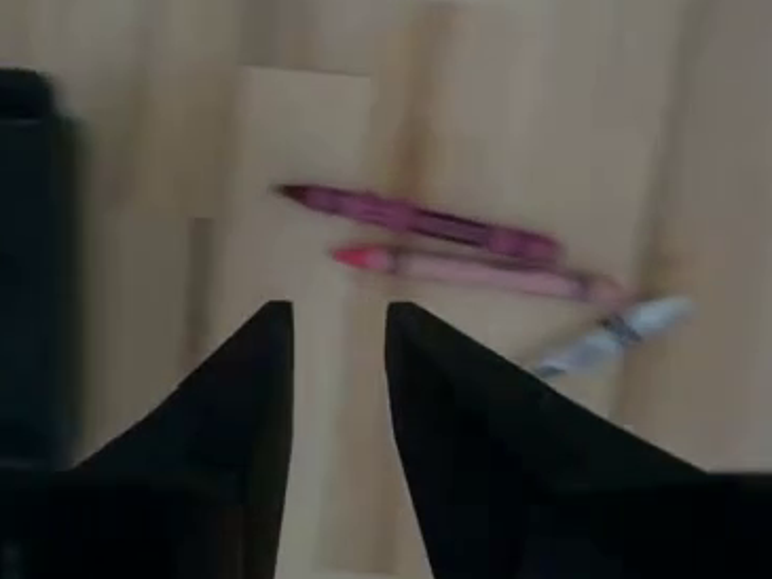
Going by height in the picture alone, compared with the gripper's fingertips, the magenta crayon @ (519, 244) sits higher.
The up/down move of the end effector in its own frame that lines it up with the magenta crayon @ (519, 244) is 2.8 cm down.
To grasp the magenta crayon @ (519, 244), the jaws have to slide right.
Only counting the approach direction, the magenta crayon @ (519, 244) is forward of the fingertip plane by 10.6 cm.
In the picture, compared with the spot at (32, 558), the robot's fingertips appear higher.
